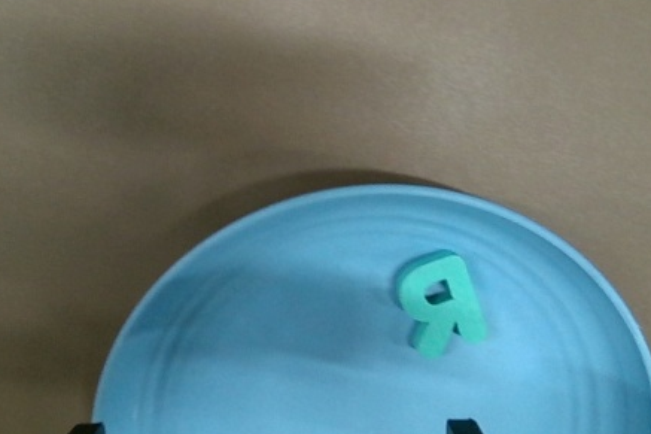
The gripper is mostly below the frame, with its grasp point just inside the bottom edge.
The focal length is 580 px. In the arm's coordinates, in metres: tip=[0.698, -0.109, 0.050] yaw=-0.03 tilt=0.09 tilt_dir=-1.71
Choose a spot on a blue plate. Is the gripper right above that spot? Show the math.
Blue plate: pixel (271, 410)
Going straight down, the gripper lands at: (286, 356)
Offset right in the picture: about -0.006 m
Offset up in the picture: about -0.022 m
Picture right, in the arm's axes = (cos(yaw), sin(yaw)) = (cos(-0.03), sin(-0.03)) = (1.000, -0.030)
Picture up, in the arm's axes = (-sin(yaw), cos(yaw)) = (0.030, 1.000)
Move = offset right * picture right + offset up * picture up = -0.006 * (1.000, -0.030) + (-0.022) * (0.030, 1.000) = (-0.007, -0.022) m
Goal = tip + move = (0.698, -0.109) + (-0.007, -0.022) = (0.691, -0.131) m
Length of the move = sqrt((-0.007)^2 + (-0.022)^2) = 0.023 m
Lined up (within 0.02 m)? 0.023 >= 0.02, so no
